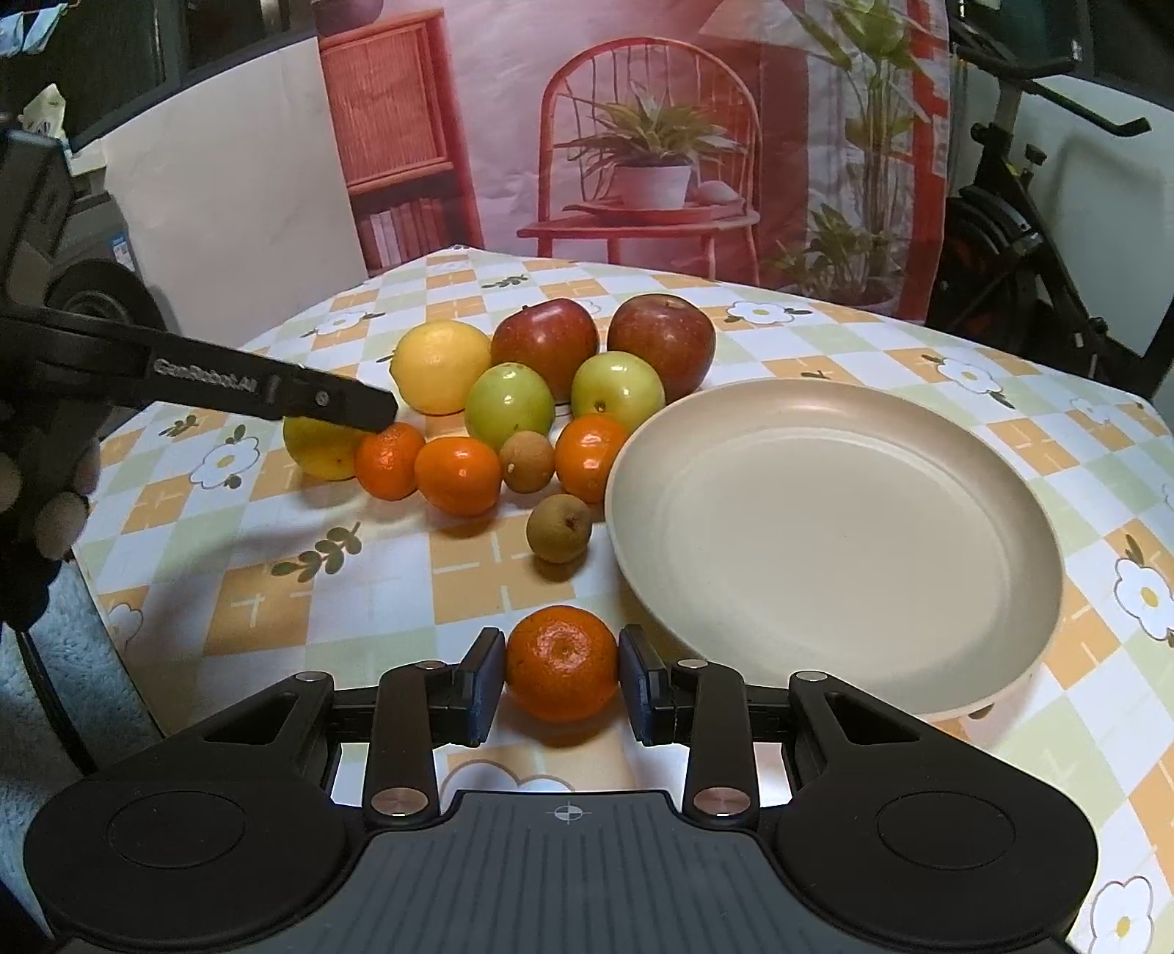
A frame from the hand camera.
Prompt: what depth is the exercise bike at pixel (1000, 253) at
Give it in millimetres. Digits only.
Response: 822

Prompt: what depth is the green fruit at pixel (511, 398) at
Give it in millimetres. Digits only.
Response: 258

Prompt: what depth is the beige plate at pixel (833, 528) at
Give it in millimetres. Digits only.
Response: 215

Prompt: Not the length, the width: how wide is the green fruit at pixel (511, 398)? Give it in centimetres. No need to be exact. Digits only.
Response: 4

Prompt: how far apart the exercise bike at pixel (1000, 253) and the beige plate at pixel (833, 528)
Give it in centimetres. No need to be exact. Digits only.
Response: 120

